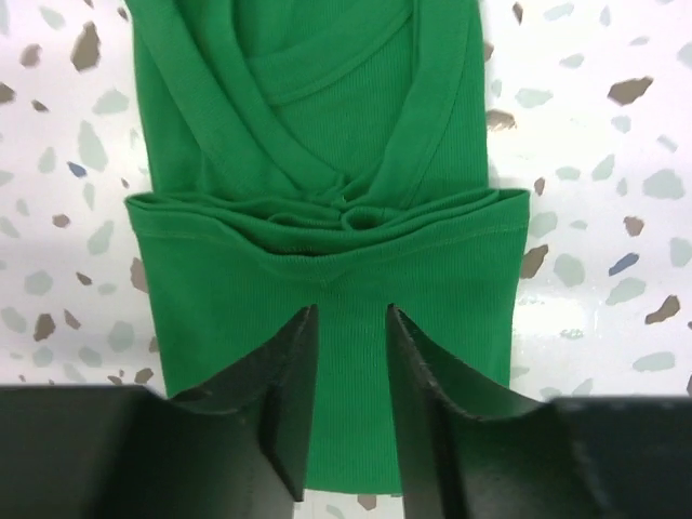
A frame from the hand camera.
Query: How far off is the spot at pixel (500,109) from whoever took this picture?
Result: Roughly 20.8cm.
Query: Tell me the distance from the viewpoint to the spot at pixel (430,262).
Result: The spot at pixel (430,262) sits about 20.5cm away.
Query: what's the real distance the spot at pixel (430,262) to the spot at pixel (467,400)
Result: roughly 13.8cm
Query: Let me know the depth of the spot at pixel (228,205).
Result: Approximately 20.5cm.
